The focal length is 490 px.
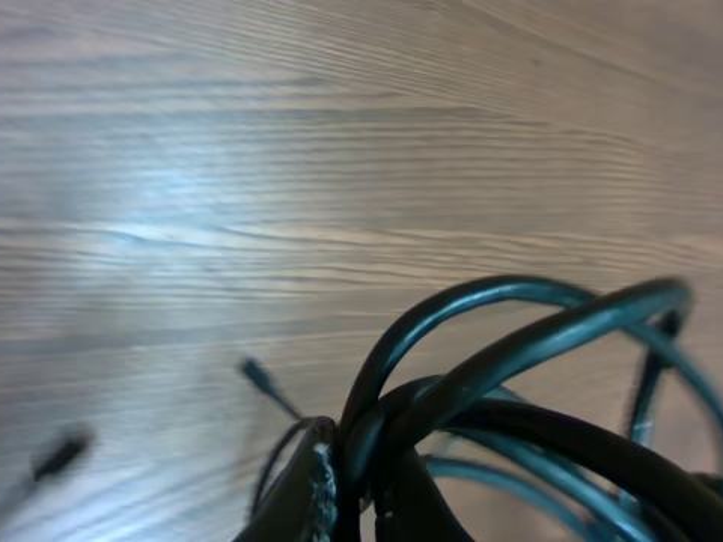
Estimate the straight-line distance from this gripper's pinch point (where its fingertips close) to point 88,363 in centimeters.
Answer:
28.3

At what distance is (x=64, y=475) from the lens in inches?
12.18

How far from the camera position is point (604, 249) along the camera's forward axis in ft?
1.90

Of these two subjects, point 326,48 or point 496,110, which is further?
point 496,110

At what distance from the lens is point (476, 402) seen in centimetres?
9.5

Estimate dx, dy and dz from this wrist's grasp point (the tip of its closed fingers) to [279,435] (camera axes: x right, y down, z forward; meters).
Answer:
(-0.064, 0.094, 0.286)

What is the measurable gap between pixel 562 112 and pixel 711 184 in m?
0.34

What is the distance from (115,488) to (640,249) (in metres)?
0.62

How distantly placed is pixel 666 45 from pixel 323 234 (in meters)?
0.56

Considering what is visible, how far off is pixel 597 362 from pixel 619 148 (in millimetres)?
261

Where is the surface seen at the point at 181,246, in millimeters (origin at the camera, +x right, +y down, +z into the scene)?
(-125, -17, 341)

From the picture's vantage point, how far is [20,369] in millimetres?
297

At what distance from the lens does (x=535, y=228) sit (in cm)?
51.9

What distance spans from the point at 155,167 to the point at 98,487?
0.21 metres

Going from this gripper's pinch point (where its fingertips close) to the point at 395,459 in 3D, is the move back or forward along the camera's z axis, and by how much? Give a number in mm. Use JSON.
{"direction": "back", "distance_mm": 20}

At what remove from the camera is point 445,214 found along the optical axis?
0.46 m

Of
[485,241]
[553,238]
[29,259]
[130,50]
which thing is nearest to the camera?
[29,259]

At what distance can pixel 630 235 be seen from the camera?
60.5 centimetres

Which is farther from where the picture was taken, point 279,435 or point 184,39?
point 279,435

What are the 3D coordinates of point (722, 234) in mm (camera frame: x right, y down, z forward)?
(543, -56, 723)

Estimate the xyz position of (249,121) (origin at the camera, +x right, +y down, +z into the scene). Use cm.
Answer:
(-8.3, -11.1, 36.3)

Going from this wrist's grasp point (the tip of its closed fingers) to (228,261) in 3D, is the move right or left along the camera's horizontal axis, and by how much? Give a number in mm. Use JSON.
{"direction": "left", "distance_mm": 97}

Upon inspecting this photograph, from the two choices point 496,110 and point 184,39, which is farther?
point 496,110

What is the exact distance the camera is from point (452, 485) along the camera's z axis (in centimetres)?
47.1

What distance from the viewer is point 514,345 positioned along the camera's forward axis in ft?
0.29

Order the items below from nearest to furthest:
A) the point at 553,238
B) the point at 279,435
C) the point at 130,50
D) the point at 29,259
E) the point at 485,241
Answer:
the point at 29,259 → the point at 130,50 → the point at 279,435 → the point at 485,241 → the point at 553,238

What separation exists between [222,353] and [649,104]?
60.5cm
